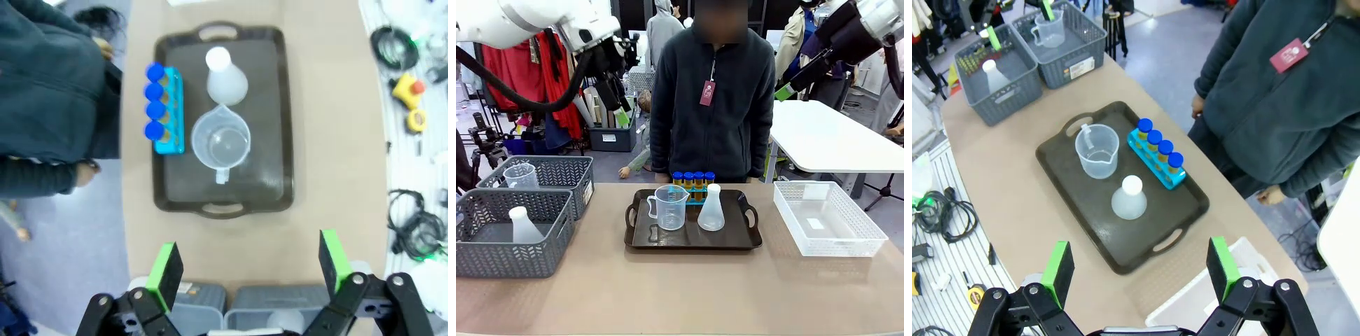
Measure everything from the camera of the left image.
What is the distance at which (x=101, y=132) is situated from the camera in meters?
0.625

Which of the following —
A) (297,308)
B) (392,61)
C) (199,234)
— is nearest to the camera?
(297,308)

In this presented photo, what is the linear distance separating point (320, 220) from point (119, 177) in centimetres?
135.3

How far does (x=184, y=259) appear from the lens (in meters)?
0.535

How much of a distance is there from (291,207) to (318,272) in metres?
0.160

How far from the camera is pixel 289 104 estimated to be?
1.567ft

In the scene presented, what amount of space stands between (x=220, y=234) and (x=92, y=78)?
466 mm

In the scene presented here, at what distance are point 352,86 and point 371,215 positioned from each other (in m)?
0.287

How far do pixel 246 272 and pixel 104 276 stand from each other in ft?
4.771

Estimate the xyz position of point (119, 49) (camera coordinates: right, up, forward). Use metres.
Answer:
(-0.734, 0.842, 1.500)

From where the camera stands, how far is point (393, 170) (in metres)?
0.605

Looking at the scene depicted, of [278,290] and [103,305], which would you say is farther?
[278,290]

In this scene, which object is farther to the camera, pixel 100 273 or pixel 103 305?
pixel 100 273

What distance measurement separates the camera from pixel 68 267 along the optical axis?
5.179 ft

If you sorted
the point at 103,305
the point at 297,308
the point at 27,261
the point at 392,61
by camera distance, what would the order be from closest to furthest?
the point at 103,305, the point at 297,308, the point at 392,61, the point at 27,261

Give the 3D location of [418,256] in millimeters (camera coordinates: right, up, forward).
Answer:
(552, -242, 550)

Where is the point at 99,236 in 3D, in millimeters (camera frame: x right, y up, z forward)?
(-865, -442, 1544)

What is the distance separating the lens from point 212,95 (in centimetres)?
48.1

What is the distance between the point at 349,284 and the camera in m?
0.087

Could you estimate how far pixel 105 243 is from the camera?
1537 millimetres

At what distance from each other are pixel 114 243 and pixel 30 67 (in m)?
1.401

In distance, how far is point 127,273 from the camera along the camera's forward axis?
4.958ft

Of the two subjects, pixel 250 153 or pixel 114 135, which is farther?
pixel 114 135
